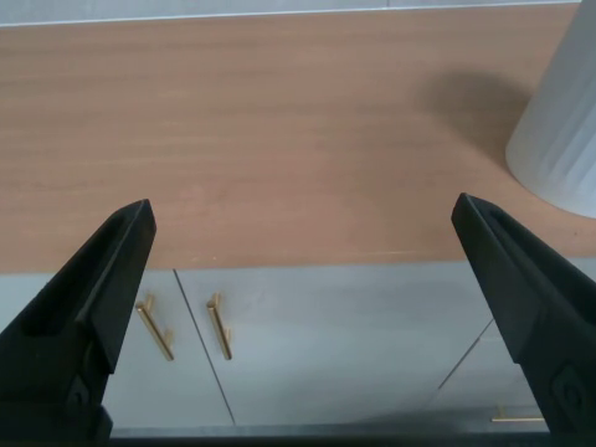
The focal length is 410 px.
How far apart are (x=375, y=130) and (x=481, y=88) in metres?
0.204

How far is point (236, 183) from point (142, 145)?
14.7 centimetres

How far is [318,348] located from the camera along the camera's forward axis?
627 mm

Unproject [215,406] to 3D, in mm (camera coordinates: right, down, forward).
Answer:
(-188, 417, 909)

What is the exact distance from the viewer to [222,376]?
728 mm

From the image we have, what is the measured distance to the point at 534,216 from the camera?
453mm

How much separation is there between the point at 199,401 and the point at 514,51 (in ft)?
2.987

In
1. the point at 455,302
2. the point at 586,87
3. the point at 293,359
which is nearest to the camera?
the point at 586,87

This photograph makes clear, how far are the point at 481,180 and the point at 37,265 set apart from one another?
0.497 meters

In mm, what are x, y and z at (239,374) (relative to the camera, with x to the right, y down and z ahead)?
(-106, 272, 724)

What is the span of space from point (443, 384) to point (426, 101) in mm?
562

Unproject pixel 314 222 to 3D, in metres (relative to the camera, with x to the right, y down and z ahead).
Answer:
(0.018, -0.001, 0.438)

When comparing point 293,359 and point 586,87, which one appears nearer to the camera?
point 586,87

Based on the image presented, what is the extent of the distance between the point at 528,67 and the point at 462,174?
0.309m

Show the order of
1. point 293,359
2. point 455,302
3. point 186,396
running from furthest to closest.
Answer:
point 186,396 → point 293,359 → point 455,302

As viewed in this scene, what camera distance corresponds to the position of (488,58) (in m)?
0.685

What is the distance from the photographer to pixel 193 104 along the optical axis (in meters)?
0.581

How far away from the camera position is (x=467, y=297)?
1.655ft

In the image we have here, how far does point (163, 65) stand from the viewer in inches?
25.72

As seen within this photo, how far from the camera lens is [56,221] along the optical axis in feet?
1.416

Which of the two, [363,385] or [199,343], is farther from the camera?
[363,385]

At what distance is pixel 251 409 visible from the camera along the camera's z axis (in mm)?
947

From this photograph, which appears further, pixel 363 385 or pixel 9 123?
pixel 363 385
